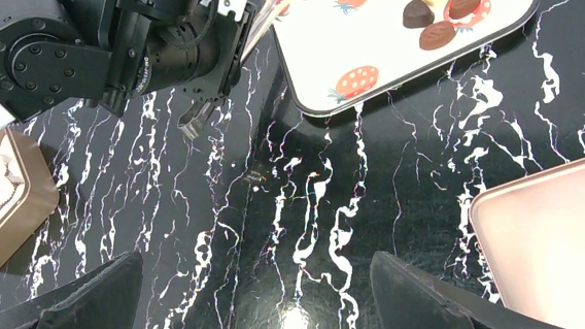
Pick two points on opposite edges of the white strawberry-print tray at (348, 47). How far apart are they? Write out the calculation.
Real span ≈ 25.5 cm
Edge pixels: (276, 36), (501, 36)
Span in pixels = 501 − 276 = 225 px
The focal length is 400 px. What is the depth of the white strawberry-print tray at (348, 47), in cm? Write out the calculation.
Depth = focal length × real span / span in pixels = 400 × 25.5 / 225 = 45.3 cm
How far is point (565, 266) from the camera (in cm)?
32.5
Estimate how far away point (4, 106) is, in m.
0.246
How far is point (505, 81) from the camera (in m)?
0.391
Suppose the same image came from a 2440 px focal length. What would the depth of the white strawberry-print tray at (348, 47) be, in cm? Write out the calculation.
Depth = focal length × real span / span in pixels = 2440 × 25.5 / 225 = 276.5 cm
